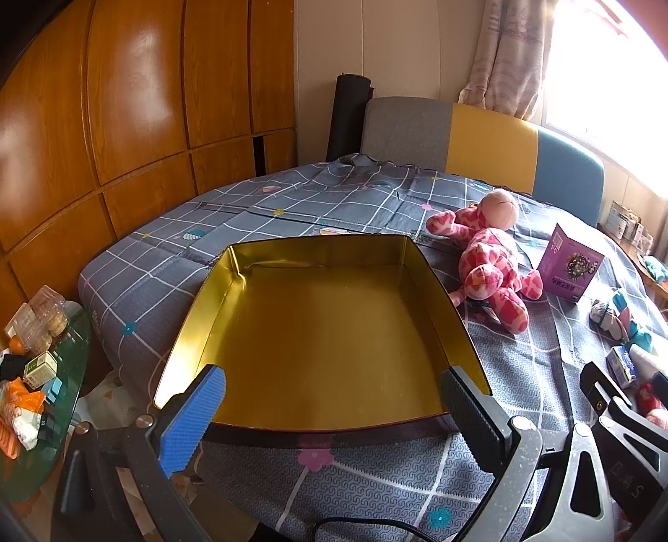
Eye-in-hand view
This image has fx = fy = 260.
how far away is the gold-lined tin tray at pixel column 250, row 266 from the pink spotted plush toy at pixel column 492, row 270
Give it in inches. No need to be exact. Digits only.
13

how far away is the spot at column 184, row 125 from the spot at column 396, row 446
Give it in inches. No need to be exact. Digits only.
43

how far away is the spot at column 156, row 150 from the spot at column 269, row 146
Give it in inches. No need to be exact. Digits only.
25

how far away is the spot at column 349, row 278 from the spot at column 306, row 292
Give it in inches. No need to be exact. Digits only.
3

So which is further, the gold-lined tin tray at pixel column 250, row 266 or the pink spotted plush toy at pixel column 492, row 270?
gold-lined tin tray

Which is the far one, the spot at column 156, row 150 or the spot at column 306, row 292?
spot at column 156, row 150

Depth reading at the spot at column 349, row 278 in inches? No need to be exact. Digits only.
15

